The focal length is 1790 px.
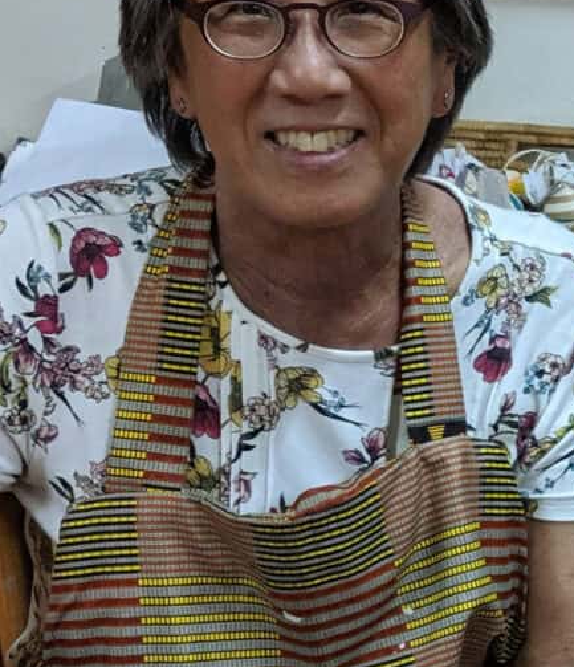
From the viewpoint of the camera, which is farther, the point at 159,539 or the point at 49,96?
the point at 49,96

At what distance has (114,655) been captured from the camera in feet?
3.01

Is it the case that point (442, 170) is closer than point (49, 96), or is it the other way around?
point (442, 170)

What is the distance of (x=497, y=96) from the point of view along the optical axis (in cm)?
116

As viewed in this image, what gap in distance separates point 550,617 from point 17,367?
310mm

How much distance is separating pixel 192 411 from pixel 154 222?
111 millimetres

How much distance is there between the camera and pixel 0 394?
3.14 ft

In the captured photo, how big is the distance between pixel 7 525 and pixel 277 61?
365mm

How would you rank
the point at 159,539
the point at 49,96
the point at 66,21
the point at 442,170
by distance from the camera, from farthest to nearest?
the point at 49,96 → the point at 442,170 → the point at 159,539 → the point at 66,21

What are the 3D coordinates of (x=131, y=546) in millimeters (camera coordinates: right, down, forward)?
(-79, 109, 907)

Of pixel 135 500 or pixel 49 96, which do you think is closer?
pixel 135 500

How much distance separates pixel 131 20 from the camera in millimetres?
901

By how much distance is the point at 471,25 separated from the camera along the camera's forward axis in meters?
0.88

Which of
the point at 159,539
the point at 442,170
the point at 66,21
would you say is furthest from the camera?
the point at 442,170

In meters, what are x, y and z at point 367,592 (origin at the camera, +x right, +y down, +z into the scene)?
(0.04, 0.13, 0.93)

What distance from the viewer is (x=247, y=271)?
0.97 m

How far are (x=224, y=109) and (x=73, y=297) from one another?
16 cm

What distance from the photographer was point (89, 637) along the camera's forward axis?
36.1 inches

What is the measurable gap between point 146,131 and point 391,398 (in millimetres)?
606

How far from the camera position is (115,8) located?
0.97m

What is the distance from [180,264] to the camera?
0.96m

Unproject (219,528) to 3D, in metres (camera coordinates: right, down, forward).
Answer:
(-0.03, 0.10, 0.91)

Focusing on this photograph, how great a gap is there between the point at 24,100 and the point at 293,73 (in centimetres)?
100
